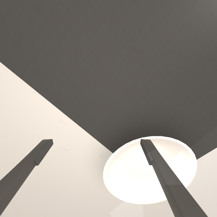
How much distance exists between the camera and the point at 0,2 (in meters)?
0.101

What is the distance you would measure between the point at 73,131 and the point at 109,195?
145 mm

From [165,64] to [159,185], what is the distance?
0.181 meters

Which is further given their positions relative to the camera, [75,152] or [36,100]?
[75,152]

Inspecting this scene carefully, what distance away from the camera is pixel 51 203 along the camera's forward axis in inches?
8.09

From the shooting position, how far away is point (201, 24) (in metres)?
0.109

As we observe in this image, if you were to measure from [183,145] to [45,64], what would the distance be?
0.184 metres

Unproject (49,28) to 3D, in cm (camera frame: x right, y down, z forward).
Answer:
(-5.8, -7.9, 10.9)

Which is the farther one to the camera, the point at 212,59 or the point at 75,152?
the point at 75,152

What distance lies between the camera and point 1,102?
0.444ft

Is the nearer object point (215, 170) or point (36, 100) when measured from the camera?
point (36, 100)

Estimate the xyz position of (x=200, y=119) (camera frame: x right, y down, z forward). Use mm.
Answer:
(122, 14, 147)

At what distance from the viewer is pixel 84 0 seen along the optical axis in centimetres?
10.2

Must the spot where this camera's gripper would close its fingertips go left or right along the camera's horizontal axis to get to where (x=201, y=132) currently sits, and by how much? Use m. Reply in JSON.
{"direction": "right", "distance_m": 0.141}

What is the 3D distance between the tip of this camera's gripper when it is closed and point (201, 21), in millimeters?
156

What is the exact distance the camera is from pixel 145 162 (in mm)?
167

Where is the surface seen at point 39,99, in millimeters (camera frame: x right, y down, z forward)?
(-84, -11, 134)

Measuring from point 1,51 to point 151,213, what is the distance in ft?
1.148

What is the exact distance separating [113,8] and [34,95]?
12.5 cm

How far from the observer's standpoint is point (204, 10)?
105 millimetres

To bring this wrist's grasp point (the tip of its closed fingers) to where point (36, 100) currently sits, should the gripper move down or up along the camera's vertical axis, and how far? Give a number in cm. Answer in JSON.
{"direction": "up", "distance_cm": 4.2}

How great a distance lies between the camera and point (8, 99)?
5.27 inches

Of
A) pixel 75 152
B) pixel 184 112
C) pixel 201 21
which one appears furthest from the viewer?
pixel 75 152

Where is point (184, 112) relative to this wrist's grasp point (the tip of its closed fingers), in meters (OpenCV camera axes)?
(0.110, -0.027, 0.035)

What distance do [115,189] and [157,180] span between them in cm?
7.0

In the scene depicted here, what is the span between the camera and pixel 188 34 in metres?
0.112

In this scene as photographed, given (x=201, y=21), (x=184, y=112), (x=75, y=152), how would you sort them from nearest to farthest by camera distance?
(x=201, y=21), (x=184, y=112), (x=75, y=152)
